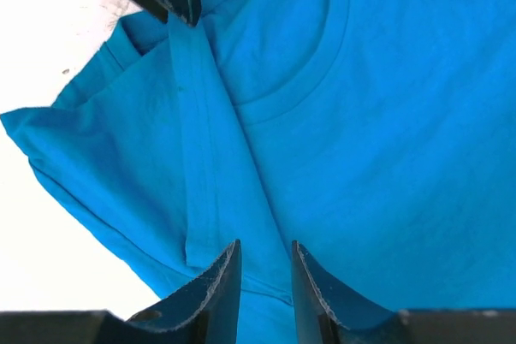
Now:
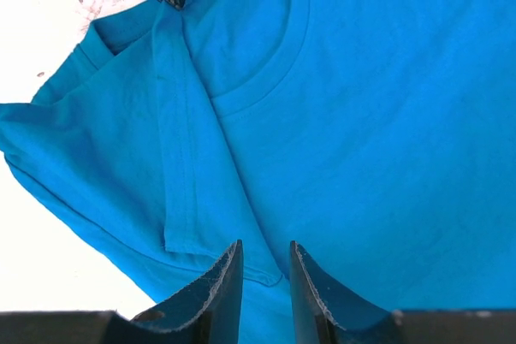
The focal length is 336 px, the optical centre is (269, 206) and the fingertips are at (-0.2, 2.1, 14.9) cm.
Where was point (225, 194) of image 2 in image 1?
[249, 208]
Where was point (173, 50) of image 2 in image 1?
[192, 59]
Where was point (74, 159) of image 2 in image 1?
[97, 165]
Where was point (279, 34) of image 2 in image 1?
[315, 38]
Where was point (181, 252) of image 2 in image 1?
[203, 266]
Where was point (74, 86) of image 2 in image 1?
[99, 89]
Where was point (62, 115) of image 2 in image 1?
[85, 120]
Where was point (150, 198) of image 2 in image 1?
[172, 206]
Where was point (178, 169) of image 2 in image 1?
[201, 180]
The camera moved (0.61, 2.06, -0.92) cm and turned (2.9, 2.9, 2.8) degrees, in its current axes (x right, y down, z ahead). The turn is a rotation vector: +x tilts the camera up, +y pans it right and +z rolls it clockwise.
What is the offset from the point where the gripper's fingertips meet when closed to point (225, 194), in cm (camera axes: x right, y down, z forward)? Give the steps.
In image 1: (249, 208)
Lens distortion: small
Corrected for the turn = (249, 208) rotated by (-2.9, -2.9, -2.8) degrees = (232, 226)
Shift in y = 226 - 194 = 32 px
Pixels from centre = 226 - 206 = 20 px
Depth = (focal length * move down - pixels from centre * move ahead) / shift = (336 * 2.06 - 20 * (-0.92)) / 32 = (692.16 - (-18.4)) / 32 = 710.56 / 32 = 22.2 cm
Right of the camera = (x - centre x) * depth / focal length = (225 - 269) * 22.2 / 336 = -2.9 cm
Down from the camera = (y - centre y) * depth / focal length = (194 - 206) * 22.2 / 336 = -0.8 cm
From the fingertips = (right, down, depth) - fingertips = (-2.9, -0.8, 22.2) - (-0.2, 2.1, 14.9) = (-2.7, -2.9, 7.3) cm
Is that point where the fingertips would close? no
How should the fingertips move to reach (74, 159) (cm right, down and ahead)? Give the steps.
In image 1: (97, 165)
Lens distortion: small
Corrected for the turn = (97, 165) rotated by (-2.9, -2.9, -2.8) degrees = (74, 190)
Shift in y = 190 - 159 = 31 px
Pixels from centre = 190 - 206 = -16 px
Depth = (focal length * move down - pixels from centre * move ahead) / shift = (336 * 2.06 - (-16) * (-0.92)) / 31 = (692.16 - 14.72) / 31 = 677.44 / 31 = 21.9 cm
Right of the camera ~ -13.0 cm
Down from the camera ~ -3.1 cm
From the fingertips = (right, down, depth) - fingertips = (-13.0, -3.1, 21.9) - (-0.2, 2.1, 14.9) = (-12.8, -5.2, 7.0) cm
Is that point where the fingertips would close? no
